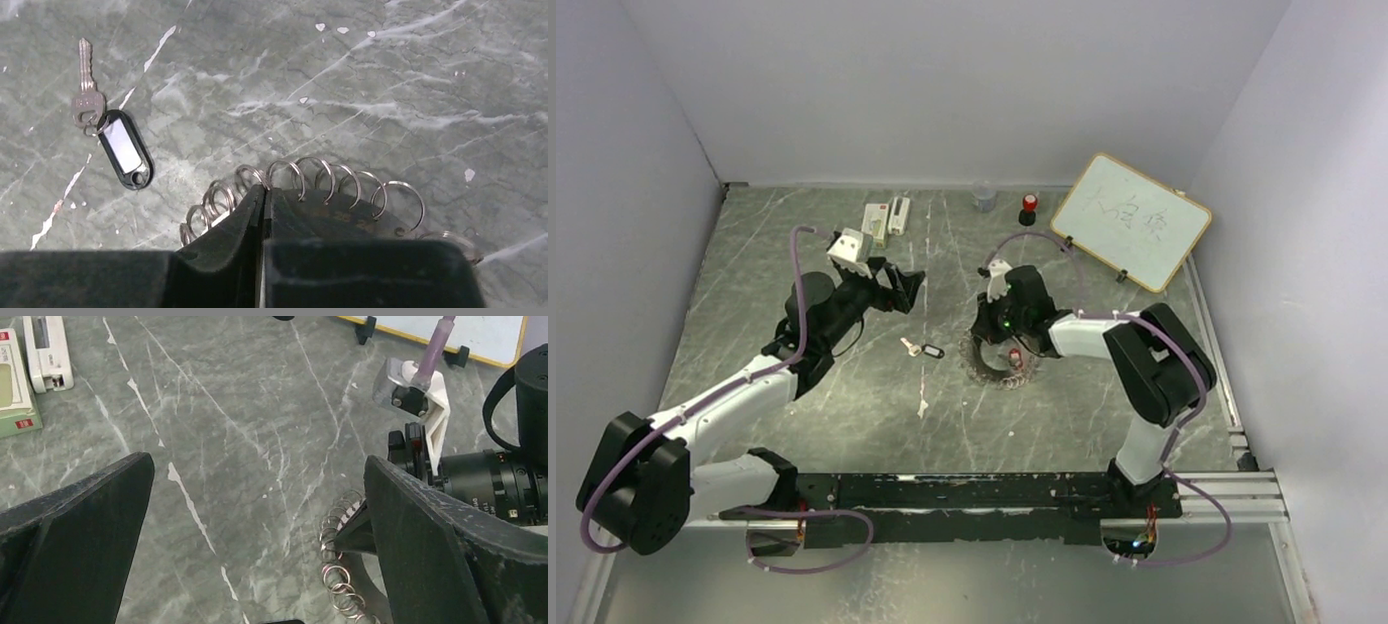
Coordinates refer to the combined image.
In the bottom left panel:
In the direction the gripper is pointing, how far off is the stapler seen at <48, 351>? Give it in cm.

About 22.4 cm.

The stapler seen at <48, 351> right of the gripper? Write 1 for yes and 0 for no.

0

